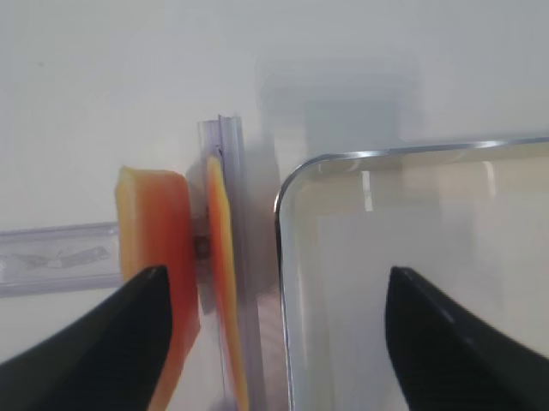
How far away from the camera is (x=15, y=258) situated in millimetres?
224

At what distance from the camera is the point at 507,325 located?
0.755 feet

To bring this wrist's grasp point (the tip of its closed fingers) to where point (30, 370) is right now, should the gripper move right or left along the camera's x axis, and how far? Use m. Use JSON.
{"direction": "left", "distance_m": 0.041}

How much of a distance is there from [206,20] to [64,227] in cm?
13.0

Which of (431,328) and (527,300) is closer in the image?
(431,328)

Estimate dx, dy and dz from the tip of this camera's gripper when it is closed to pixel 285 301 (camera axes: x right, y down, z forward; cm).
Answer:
(0.4, 3.5, 10.7)

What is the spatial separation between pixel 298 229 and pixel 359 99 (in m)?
0.075

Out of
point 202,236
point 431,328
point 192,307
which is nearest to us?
point 431,328

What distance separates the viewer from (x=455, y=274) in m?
0.228

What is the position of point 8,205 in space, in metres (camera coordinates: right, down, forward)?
(-0.139, 0.010, 0.221)

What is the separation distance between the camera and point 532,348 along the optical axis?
0.759ft

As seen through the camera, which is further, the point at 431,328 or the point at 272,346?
the point at 272,346

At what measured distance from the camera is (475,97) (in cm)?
21.8

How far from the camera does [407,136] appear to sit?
8.64 inches

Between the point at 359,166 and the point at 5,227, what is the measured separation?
189 mm

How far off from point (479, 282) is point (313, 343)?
9.5 cm

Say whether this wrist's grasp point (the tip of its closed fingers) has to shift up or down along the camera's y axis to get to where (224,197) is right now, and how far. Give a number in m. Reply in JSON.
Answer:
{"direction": "up", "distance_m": 0.025}

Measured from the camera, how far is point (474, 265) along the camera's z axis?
0.228 metres

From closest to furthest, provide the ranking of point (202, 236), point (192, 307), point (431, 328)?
point (431, 328)
point (192, 307)
point (202, 236)

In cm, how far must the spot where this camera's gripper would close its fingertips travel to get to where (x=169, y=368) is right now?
5.8

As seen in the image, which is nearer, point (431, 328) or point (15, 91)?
point (431, 328)

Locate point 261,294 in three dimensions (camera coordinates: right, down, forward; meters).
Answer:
(-0.008, 0.058, 0.227)

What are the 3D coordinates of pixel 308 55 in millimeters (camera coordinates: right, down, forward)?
(17, -67, 216)

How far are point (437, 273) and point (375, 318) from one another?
0.042 meters

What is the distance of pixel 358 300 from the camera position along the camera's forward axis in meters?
0.230

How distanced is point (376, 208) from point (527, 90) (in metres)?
0.097

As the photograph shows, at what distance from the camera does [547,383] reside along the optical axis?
2.58 inches
